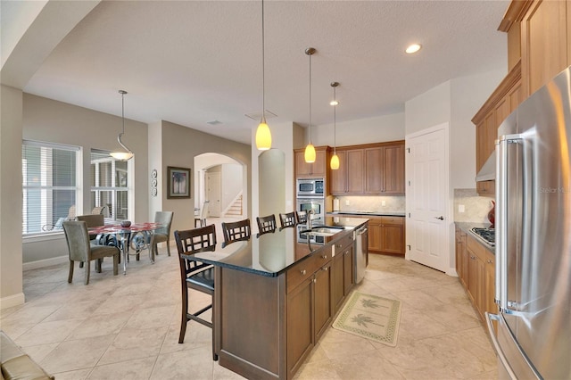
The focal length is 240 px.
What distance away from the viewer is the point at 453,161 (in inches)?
150

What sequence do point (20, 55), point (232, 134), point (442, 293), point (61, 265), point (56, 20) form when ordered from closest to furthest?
point (56, 20) < point (20, 55) < point (442, 293) < point (61, 265) < point (232, 134)

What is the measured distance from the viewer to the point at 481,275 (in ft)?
7.69

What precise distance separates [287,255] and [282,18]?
2.27 m

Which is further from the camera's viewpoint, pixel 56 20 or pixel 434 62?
pixel 434 62

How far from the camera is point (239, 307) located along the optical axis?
1742 mm

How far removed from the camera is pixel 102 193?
545cm

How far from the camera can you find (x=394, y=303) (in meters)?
2.92

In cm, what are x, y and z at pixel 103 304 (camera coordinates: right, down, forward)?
(-224, 141, 295)

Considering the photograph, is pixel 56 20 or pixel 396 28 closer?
pixel 56 20

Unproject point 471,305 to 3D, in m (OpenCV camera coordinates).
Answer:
(2.20, 1.36, 2.83)

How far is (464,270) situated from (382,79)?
9.72 feet

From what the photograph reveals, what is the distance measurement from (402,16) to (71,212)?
6.23 m

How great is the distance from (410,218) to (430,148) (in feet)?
4.44

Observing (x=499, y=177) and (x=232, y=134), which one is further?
(x=232, y=134)

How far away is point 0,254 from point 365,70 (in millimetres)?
5182

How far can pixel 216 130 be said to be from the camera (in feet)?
22.4

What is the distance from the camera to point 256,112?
17.3 feet

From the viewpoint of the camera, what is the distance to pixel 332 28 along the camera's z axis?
8.32 feet

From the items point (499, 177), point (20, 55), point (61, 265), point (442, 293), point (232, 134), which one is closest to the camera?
point (499, 177)

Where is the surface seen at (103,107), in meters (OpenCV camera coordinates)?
(-3.78, -1.71, 4.96)

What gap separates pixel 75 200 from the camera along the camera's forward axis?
4.97 m

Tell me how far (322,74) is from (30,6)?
10.2ft
